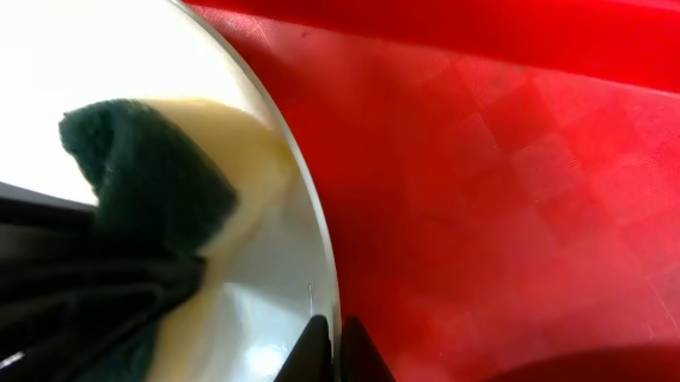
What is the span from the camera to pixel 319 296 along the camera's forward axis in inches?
4.12

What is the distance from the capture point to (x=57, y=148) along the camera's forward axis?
130mm

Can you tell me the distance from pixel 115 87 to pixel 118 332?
0.075 meters

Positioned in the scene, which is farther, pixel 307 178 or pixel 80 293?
pixel 307 178

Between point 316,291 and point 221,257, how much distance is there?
0.030m

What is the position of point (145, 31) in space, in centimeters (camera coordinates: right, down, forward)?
(-5.7, -4.7, 11.2)

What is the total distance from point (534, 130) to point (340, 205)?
0.166ft

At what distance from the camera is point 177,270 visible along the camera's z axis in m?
0.094

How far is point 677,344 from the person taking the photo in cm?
8.6

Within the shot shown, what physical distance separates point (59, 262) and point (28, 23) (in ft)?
0.315

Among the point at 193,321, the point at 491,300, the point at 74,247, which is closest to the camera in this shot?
the point at 74,247

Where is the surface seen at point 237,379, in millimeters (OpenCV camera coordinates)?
(-31, 57, 116)

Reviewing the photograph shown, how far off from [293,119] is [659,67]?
0.083 m

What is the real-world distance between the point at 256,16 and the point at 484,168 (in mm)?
73

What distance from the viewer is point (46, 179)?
0.429 ft

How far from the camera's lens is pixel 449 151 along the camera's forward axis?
3.76 inches

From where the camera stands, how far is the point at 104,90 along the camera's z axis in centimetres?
12.1

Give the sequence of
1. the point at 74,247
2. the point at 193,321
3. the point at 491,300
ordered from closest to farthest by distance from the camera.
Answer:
the point at 74,247
the point at 491,300
the point at 193,321

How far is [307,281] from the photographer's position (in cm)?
10.6

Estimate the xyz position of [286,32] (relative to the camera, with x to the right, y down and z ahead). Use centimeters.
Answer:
(-1.5, -4.3, 10.4)

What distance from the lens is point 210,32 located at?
0.357 ft

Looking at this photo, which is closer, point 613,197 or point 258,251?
point 613,197

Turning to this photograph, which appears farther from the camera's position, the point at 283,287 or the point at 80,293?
the point at 283,287
